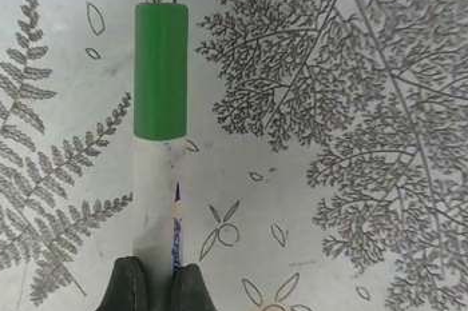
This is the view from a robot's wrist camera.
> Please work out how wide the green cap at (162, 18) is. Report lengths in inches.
About 0.4 inches
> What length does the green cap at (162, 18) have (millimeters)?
About 29 millimeters
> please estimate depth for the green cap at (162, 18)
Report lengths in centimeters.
About 12.6 centimeters
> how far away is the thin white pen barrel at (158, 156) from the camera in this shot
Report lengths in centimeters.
About 13.3 centimeters
